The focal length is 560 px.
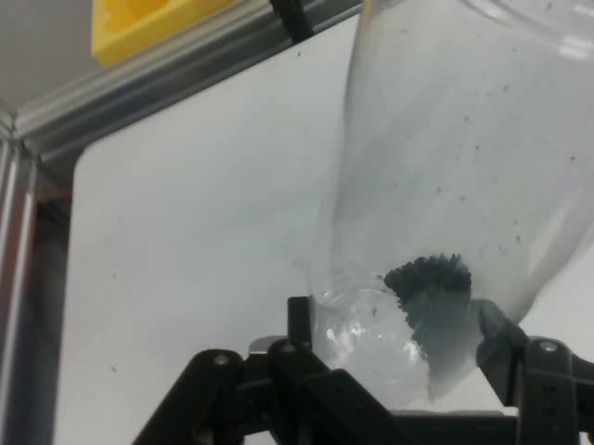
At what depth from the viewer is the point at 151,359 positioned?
407mm

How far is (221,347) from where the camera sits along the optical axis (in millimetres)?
389

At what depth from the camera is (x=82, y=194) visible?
1.816ft

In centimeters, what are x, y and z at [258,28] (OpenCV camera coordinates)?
(-4.6, -23.5, 68.1)

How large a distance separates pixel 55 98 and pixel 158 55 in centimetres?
16.1

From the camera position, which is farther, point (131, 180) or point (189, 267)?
point (131, 180)

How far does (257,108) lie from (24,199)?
388 millimetres

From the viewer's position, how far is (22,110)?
0.774m

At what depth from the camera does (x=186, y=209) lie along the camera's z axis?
1.579ft

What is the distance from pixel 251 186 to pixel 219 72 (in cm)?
31.0

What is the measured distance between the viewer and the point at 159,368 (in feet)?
1.312

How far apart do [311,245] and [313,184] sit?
56 mm

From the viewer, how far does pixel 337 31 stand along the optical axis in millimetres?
529

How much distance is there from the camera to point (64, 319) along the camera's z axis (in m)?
0.468

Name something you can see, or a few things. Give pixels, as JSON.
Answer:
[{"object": "jar", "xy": [464, 185]}]

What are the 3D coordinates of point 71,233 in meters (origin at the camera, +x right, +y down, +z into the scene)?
(-0.209, 0.010, 0.524)

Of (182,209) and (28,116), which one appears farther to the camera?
(28,116)

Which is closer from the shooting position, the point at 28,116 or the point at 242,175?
the point at 242,175
